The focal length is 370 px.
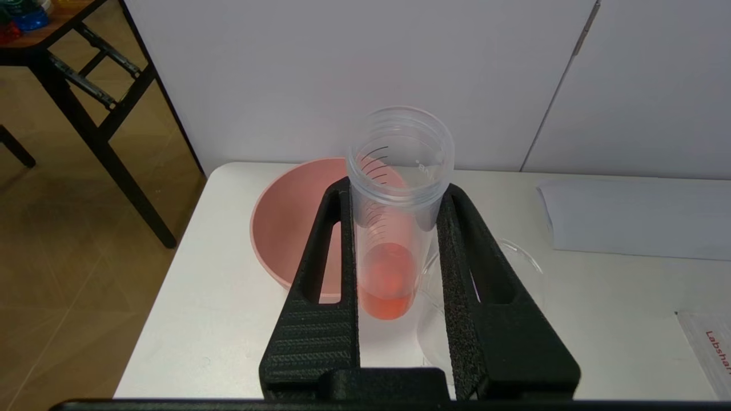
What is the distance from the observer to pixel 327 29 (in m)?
0.337

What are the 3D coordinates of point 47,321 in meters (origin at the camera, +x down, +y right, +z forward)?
(0.360, -0.953, 1.103)

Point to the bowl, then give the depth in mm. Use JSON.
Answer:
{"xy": [285, 228], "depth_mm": 364}

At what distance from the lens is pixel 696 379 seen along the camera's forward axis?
30.4 cm

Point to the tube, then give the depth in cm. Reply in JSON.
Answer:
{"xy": [394, 228], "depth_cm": 11.7}

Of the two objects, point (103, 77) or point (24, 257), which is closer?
point (24, 257)

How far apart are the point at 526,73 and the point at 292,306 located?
0.364 metres

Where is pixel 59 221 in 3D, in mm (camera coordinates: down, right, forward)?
(68, -1115, 1344)

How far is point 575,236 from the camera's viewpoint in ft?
1.284

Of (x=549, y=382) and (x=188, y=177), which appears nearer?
(x=549, y=382)

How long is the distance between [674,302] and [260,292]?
395mm

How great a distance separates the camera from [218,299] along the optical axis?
0.353 m

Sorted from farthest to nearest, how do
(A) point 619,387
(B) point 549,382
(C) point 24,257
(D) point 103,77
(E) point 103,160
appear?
1. (D) point 103,77
2. (C) point 24,257
3. (E) point 103,160
4. (A) point 619,387
5. (B) point 549,382

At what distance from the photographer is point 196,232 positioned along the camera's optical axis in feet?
1.319

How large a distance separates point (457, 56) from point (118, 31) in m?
2.427

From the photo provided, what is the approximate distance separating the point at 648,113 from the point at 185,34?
477 millimetres

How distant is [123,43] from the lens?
1993 millimetres

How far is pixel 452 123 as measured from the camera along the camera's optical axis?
1.343ft

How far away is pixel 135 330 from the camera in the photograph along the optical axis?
108.0cm
